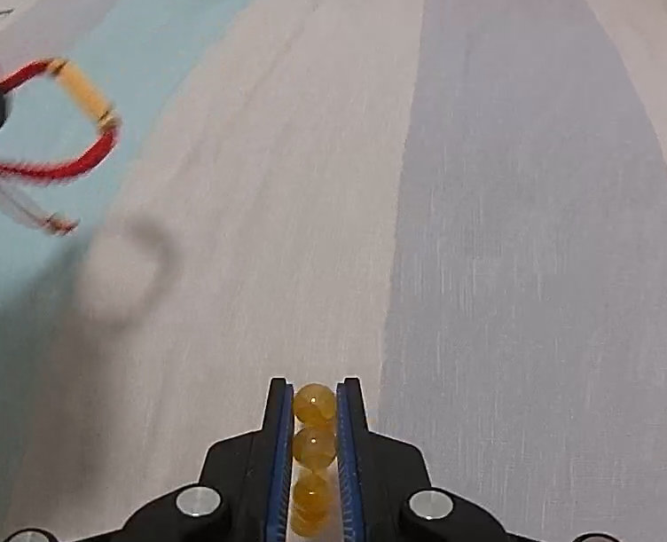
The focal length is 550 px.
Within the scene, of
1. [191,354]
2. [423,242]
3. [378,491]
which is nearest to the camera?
[378,491]

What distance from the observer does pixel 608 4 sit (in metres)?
0.396

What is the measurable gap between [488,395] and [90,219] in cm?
21.5

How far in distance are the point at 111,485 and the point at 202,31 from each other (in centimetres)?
34.6

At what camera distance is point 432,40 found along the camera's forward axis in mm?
357

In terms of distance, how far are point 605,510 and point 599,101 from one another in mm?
244

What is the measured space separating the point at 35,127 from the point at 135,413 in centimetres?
24.2

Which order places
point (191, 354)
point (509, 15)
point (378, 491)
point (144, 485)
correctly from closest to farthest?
point (378, 491) < point (144, 485) < point (191, 354) < point (509, 15)

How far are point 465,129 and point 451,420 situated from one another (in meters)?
0.164

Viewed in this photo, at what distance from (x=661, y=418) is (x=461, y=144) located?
17.1 cm

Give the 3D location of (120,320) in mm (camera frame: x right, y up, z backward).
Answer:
(-96, -23, -232)

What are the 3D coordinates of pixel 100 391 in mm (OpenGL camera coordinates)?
(-98, -51, -213)

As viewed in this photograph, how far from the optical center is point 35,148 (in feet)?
1.044

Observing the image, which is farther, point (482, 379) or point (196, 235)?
point (196, 235)

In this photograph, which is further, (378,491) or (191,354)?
(191,354)

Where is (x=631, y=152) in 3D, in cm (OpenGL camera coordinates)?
(16.9, 6.6, -27.1)

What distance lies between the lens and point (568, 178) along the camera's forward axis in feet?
0.857

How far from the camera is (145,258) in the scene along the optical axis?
0.251 m

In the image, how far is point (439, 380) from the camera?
20.6 cm

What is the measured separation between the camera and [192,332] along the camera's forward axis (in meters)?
0.226

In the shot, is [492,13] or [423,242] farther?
[492,13]

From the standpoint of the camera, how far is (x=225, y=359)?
0.217m

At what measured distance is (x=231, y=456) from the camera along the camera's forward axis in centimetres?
9.1
